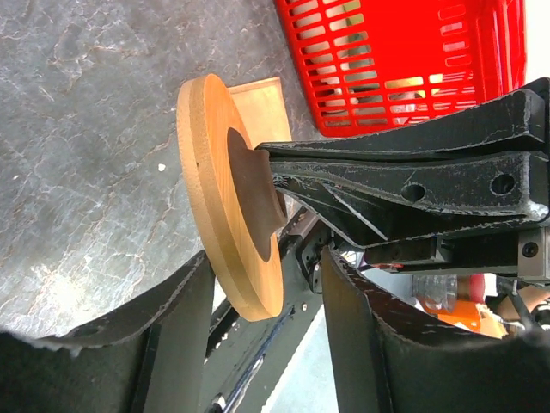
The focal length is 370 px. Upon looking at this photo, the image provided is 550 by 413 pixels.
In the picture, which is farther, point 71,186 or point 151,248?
point 151,248

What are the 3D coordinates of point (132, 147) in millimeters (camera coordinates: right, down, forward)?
(-116, -48, 302)

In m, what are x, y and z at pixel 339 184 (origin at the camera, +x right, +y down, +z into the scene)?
(0.031, -0.011, 0.180)

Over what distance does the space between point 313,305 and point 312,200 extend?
34.1cm

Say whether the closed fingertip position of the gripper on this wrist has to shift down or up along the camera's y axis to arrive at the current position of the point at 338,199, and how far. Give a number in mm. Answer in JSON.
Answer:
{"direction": "up", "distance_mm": 23}

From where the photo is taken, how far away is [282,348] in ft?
1.483

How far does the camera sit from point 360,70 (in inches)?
17.14

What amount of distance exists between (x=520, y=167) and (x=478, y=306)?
81.2 cm

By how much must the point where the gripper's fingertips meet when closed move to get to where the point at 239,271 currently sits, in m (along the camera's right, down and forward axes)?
(-0.010, 0.005, -0.011)

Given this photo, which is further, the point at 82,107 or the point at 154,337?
the point at 82,107

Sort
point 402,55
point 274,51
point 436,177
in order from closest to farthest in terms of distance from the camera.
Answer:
1. point 436,177
2. point 402,55
3. point 274,51

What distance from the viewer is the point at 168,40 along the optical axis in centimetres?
33.2

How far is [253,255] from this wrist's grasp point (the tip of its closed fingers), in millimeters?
7

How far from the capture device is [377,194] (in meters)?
0.162

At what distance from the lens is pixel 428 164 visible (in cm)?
15.6

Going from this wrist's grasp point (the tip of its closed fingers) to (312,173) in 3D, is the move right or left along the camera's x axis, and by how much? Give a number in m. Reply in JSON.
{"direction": "right", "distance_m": 0.020}

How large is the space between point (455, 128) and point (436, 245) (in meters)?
0.053

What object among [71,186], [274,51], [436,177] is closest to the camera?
[436,177]

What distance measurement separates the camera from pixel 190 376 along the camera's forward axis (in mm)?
95

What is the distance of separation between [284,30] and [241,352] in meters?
0.392

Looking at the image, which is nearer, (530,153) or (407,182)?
(530,153)

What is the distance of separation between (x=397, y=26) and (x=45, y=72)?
1.086 ft

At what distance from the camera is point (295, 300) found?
47.8 centimetres

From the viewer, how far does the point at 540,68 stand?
1.902ft

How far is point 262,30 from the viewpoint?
17.35 inches

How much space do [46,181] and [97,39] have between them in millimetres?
116

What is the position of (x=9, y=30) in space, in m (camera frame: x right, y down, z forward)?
(-0.170, -0.112, 0.233)
